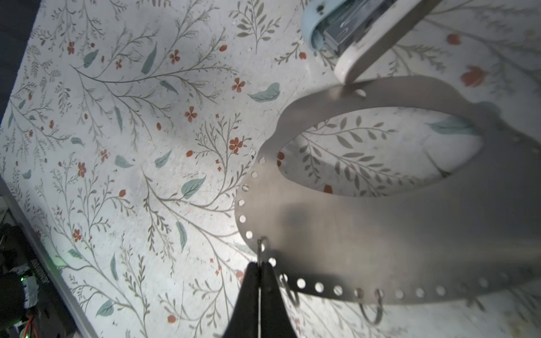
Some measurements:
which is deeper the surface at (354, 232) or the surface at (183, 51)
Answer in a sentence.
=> Of the two, the surface at (354, 232) and the surface at (183, 51), the farther is the surface at (183, 51).
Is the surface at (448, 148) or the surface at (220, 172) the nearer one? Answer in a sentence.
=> Out of the surface at (448, 148) and the surface at (220, 172), closest to the camera is the surface at (448, 148).
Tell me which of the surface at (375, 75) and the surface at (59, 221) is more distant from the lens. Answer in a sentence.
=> Between the surface at (375, 75) and the surface at (59, 221), the one lying at greater depth is the surface at (59, 221).
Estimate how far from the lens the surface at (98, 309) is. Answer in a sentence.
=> In camera coordinates, the surface at (98, 309) has a depth of 21.8 cm.
